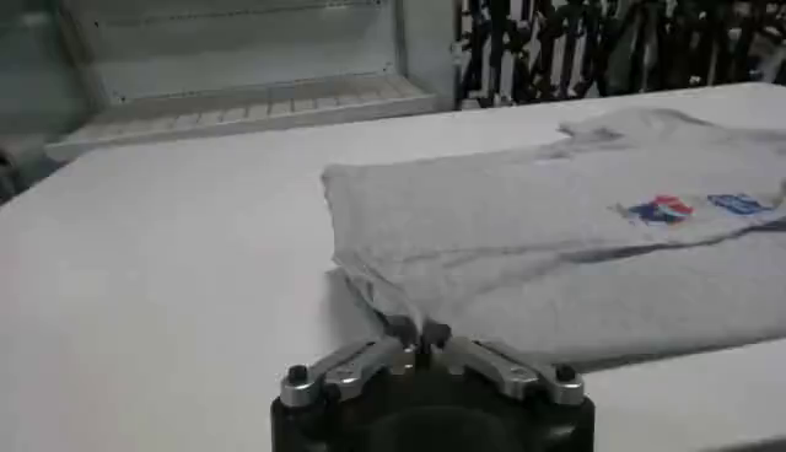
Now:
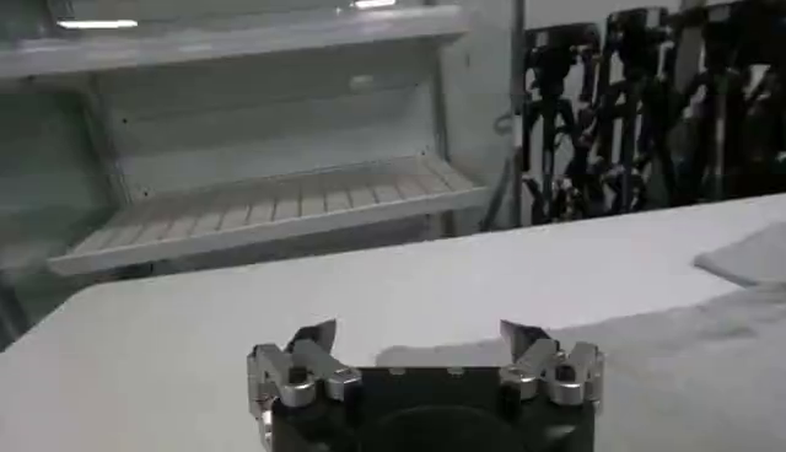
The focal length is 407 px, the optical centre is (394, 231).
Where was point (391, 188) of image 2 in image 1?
[353, 96]
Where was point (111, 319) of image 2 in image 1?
[123, 165]
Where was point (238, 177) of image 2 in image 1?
[211, 86]
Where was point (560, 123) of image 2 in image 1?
[507, 41]
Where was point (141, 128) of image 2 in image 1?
[114, 33]
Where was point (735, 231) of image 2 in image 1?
[600, 113]
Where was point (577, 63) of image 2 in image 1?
out of view
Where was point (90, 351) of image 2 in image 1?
[113, 180]
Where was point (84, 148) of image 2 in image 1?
[59, 49]
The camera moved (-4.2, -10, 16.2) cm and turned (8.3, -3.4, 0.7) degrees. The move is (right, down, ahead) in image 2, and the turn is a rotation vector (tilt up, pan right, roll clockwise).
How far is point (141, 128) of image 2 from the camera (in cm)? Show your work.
Match in image 1: (114, 33)
Lens distortion: small
With the camera's turn undone = (114, 33) rotated by (-8.3, 3.4, -0.7) degrees = (160, 110)
Parallax in x = 160 - 141 = 19 px
Pixels from centre = 160 - 394 = -234 px
Depth = (focal length × move right - pixels from centre × move ahead) / parallax = (407 × (-4.2) - (-234) × 16.2) / 19 = (-1709.4 - (-3790.8)) / 19 = 2081.4 / 19 = 109.5 cm
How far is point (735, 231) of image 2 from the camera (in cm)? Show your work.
Match in image 1: (600, 113)
Lens distortion: small
With the camera's turn undone = (600, 113) rotated by (-8.3, 3.4, -0.7) degrees = (623, 169)
Parallax in x = 623 - 735 = -112 px
Pixels from centre = 623 - 394 = 229 px
Depth = (focal length × move right - pixels from centre × move ahead) / parallax = (407 × (-4.2) - 229 × 16.2) / (-112) = (-1709.4 - 3709.8) / (-112) = -5419.2 / (-112) = 48.4 cm
